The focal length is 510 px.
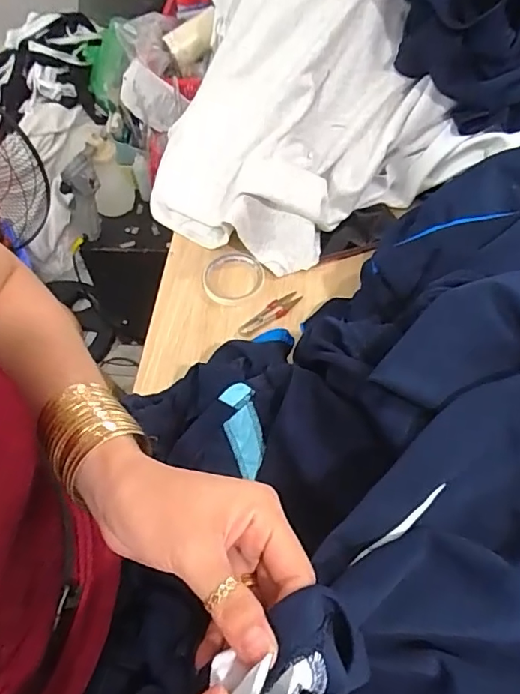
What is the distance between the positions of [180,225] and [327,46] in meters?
0.323

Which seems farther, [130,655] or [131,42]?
[131,42]

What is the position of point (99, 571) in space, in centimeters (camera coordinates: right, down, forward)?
(-12.4, 17.3, 39.0)

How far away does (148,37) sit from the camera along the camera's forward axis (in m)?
1.383

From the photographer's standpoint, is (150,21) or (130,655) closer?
(130,655)

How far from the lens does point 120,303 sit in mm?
1251

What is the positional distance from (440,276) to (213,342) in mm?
302

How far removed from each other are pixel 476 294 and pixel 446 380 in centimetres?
7.8

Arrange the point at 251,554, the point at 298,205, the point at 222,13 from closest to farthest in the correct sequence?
1. the point at 251,554
2. the point at 298,205
3. the point at 222,13

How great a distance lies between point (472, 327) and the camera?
41.2cm

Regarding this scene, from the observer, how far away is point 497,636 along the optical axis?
0.326 metres

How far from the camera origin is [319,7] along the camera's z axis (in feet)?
2.348

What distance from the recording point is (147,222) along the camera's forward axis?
1.278 meters

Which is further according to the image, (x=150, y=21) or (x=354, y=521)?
(x=150, y=21)

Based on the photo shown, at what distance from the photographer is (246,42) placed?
90.0cm

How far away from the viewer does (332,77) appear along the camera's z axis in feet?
2.396

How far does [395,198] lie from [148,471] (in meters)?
0.660

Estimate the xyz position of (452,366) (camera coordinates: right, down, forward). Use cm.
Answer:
(15.3, 1.6, 40.2)

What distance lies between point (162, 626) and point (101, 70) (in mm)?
1627

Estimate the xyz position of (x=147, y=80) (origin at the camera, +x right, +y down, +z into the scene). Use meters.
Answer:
(-0.292, -0.690, 1.309)

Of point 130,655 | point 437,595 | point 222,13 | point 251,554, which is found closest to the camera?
point 251,554

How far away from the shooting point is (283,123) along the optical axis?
2.335 ft

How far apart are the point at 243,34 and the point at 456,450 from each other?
86.9 centimetres
